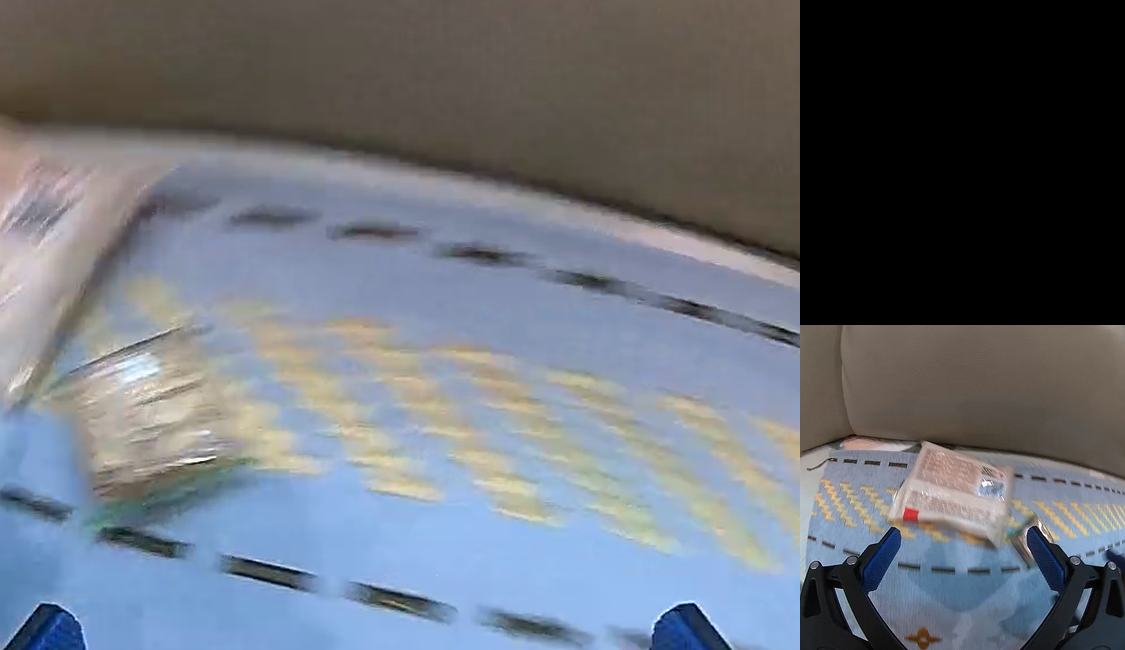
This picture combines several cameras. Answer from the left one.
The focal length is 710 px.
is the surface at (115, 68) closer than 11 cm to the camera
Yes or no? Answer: no
